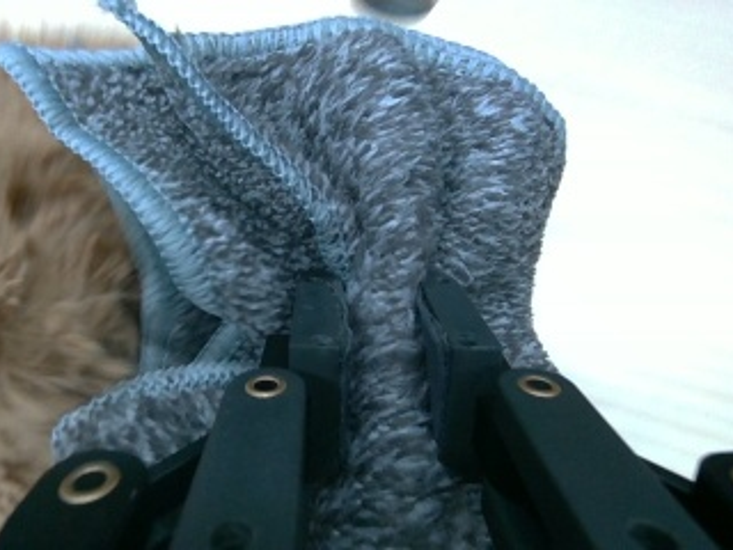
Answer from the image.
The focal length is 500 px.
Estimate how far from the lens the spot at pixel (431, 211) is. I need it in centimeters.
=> 10.1cm
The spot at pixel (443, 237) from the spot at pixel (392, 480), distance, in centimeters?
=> 5.2cm
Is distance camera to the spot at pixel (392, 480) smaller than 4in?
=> yes
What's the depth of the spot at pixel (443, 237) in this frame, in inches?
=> 4.4in
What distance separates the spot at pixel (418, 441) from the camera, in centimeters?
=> 8.4cm
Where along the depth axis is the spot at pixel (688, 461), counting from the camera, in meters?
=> 0.203m
